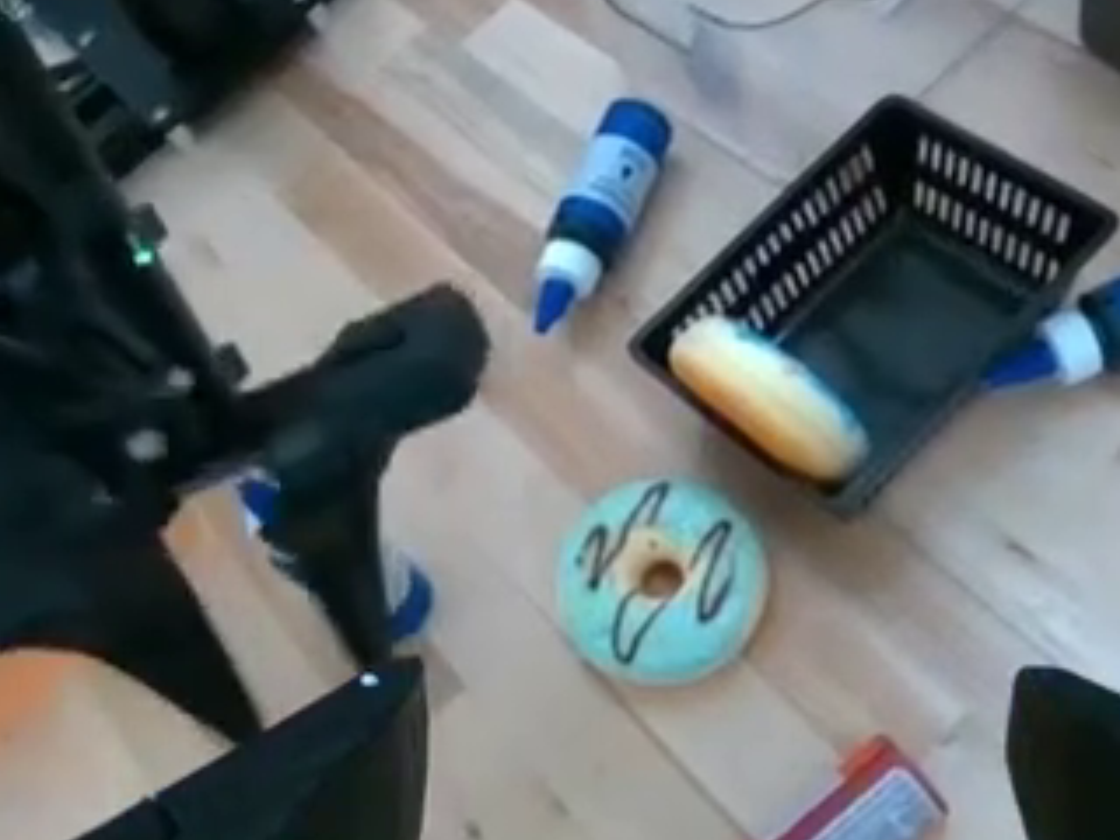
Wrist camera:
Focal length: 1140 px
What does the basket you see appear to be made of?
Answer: It appears to be made of black plastic.
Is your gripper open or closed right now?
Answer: My gripper is open, with its two black jaws spread wide apart.
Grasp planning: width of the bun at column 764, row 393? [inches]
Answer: Probably around 1.4 inches.
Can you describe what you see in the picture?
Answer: On a light wooden surface there are blue bottles with white collars and pointed blue tips, a turquoise-iced donut with dark squiggles, another donut in a black slotted basket, a red item at the bottom edge, and black robot parts on the left.
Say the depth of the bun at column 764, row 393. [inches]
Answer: About 15.5 inches.
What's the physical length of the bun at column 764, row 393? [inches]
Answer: About 3.2 inches.
